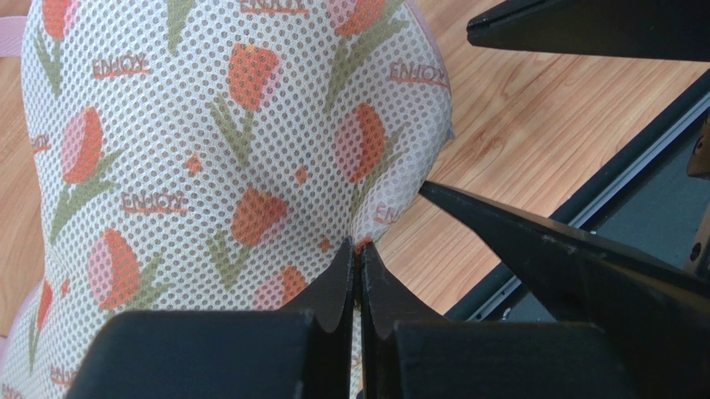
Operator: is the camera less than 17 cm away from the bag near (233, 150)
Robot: yes
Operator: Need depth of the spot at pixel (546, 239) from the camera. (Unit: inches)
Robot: 3.5 in
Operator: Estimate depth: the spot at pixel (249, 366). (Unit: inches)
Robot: 1.2 in
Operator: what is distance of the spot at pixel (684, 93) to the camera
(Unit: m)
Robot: 0.208 m
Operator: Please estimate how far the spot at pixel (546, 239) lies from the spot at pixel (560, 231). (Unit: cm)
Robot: 0.4 cm
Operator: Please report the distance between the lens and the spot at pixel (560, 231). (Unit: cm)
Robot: 8.8 cm
